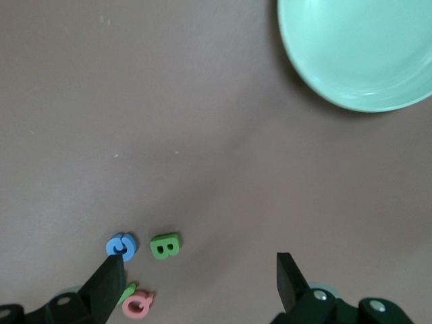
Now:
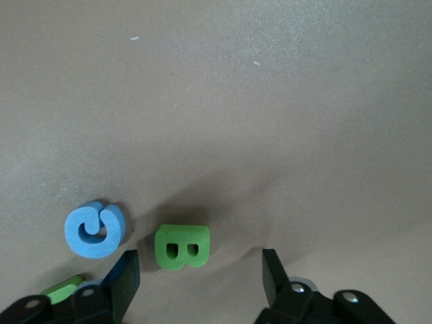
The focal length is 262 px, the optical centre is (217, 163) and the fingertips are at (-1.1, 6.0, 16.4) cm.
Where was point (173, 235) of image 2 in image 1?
[159, 242]
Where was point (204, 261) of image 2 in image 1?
[178, 250]
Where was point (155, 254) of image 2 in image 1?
[152, 253]
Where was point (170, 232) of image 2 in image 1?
[157, 241]
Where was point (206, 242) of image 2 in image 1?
[176, 242]
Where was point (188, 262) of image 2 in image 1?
[169, 253]
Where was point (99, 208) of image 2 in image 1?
[120, 237]
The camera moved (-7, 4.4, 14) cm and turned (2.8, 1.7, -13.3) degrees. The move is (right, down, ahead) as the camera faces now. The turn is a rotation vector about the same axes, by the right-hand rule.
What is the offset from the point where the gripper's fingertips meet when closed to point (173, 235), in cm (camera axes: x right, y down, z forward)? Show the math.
Same point in image 1: (159, 242)
Lens distortion: small
Without the rotation = (159, 242) rotated by (-2.8, -1.7, 13.3) degrees = (131, 240)
Disparity in x = 131 − 173 = -42 px
Pixels from centre = 131 − 217 = -86 px
Depth = (focal length × move right − pixels from centre × move ahead) ÷ disparity = (262 × (-7) − (-86) × 14) ÷ (-42) = (-1834 − (-1204)) ÷ (-42) = -630 ÷ (-42) = 15.0 cm
Right of the camera = (x − centre x) × depth ÷ focal length = (173 − 217) × 15.0 ÷ 262 = -2.5 cm
Down from the camera = (y − centre y) × depth ÷ focal length = (235 − 163) × 15.0 ÷ 262 = 4.1 cm
From the fingertips = (right, down, depth) − fingertips = (-2.5, 4.1, 15.0) − (-1.1, 6.0, 16.4) = (-1.4, -1.9, -1.4) cm
Is that point where the fingertips would close? no
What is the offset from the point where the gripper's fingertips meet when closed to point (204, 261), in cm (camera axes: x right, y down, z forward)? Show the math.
Same point in image 1: (178, 250)
Lens distortion: small
Without the rotation = (178, 250) rotated by (-2.8, -1.7, 13.3) degrees = (148, 252)
Disparity in x = 148 − 204 = -56 px
Pixels from centre = 148 − 217 = -69 px
Depth = (focal length × move right − pixels from centre × move ahead) ÷ disparity = (262 × (-7) − (-69) × 14) ÷ (-56) = (-1834 − (-966)) ÷ (-56) = -868 ÷ (-56) = 15.5 cm
Right of the camera = (x − centre x) × depth ÷ focal length = (204 − 217) × 15.5 ÷ 262 = -0.8 cm
Down from the camera = (y − centre y) × depth ÷ focal length = (261 − 163) × 15.5 ÷ 262 = 5.8 cm
From the fingertips = (right, down, depth) − fingertips = (-0.8, 5.8, 15.5) − (-1.1, 6.0, 16.4) = (0.3, -0.2, -0.9) cm
Is that point where the fingertips would close? yes
